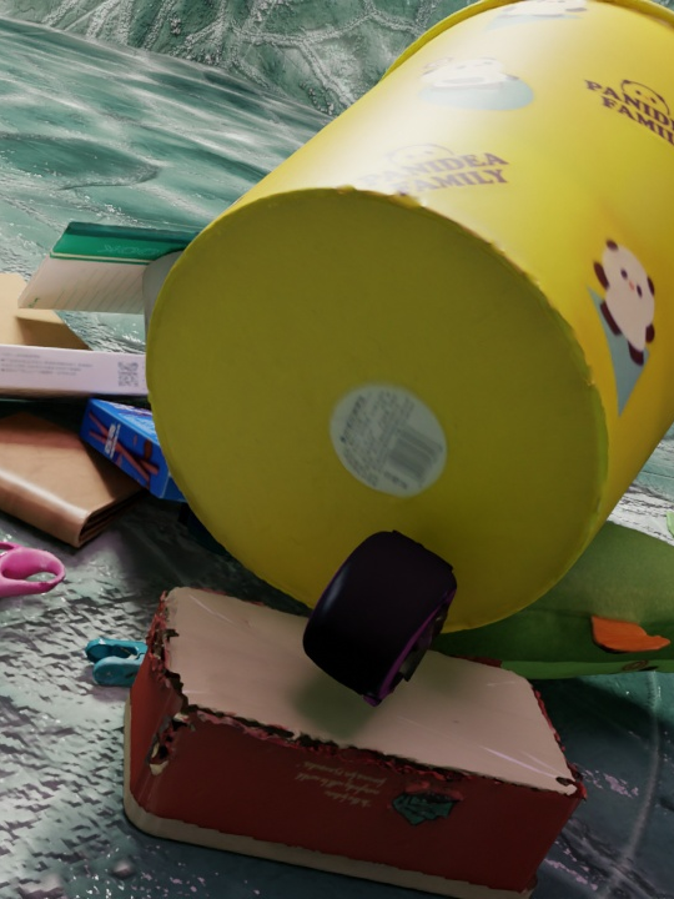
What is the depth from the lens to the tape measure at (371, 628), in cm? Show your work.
Opposite edges: (424, 547), (335, 680)
Physical size across the line of sight: about 5.7 cm
Size in the image = sqrt((424 - 335)^2 + (680 - 547)^2) = 160 px
Focal length: about 1150 px
Depth = focal length * physical size / size in the image = 1150 * 5.7 / 160 = 41.0 cm
